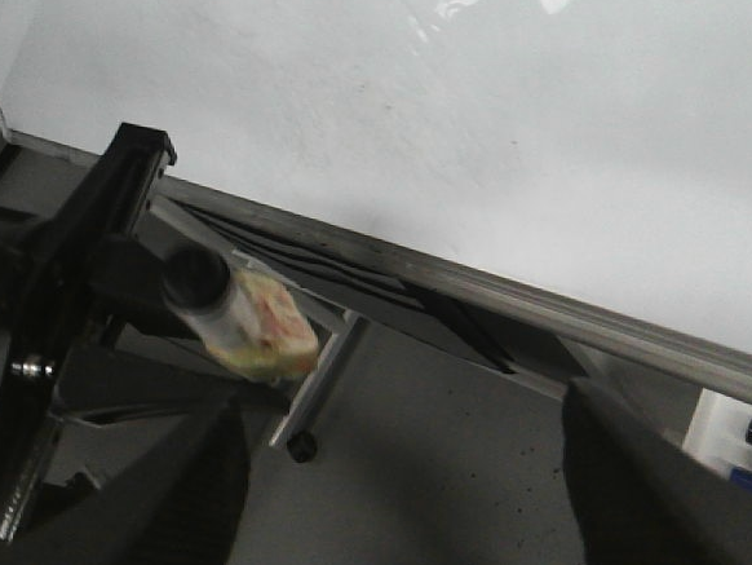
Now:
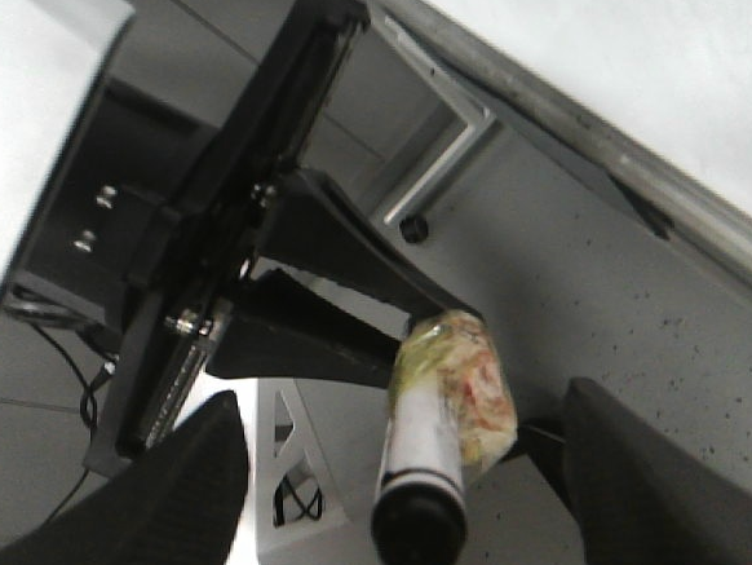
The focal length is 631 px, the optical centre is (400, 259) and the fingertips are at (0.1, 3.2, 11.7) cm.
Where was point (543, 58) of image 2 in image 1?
[334, 211]
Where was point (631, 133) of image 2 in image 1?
[407, 245]
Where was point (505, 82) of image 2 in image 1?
[314, 237]
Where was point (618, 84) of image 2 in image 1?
[387, 212]
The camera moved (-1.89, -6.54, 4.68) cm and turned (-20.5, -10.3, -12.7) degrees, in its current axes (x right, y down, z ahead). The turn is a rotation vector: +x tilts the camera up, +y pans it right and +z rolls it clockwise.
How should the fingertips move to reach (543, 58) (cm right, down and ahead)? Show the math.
In image 1: (334, 211)
Lens distortion: small
Without the rotation = (334, 211) rotated by (20.5, 10.3, 12.7) degrees = (488, -34)
Parallax in y = -34 - 58 = -92 px
Pixels from centre = -34 - 259 = -293 px
Depth = (focal length · move down - pixels from centre · move ahead) / parallax = (631 · (-6.54) - (-293) · 4.68) / (-92) = (-4126.74 - (-1371.24)) / (-92) = -2755.5 / (-92) = 30.0 cm
Right of the camera = (x - centre x) · depth / focal length = (543 - 400) · 30.0 / 631 = 6.8 cm
Down from the camera = (y - centre y) · depth / focal length = (58 - 259) · 30.0 / 631 = -9.6 cm
From the fingertips = (right, down, depth) - fingertips = (6.8, -9.6, 30.0) - (0.1, 3.2, 11.7) = (6.7, -12.8, 18.3) cm
Between the fingers? no
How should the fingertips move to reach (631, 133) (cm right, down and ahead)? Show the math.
In image 1: (407, 245)
Lens distortion: small
Without the rotation = (407, 245) rotated by (20.5, 10.3, 12.7) degrees = (557, 21)
Parallax in y = 21 - 133 = -112 px
Pixels from centre = 21 - 259 = -238 px
Depth = (focal length · move down - pixels from centre · move ahead) / parallax = (631 · (-6.54) - (-238) · 4.68) / (-112) = (-4126.74 - (-1113.84)) / (-112) = -3012.9 / (-112) = 26.9 cm
Right of the camera = (x - centre x) · depth / focal length = (631 - 400) · 26.9 / 631 = 9.8 cm
Down from the camera = (y - centre y) · depth / focal length = (133 - 259) · 26.9 / 631 = -5.4 cm
From the fingertips = (right, down, depth) - fingertips = (9.8, -5.4, 26.9) - (0.1, 3.2, 11.7) = (9.7, -8.6, 15.2) cm
Between the fingers? no
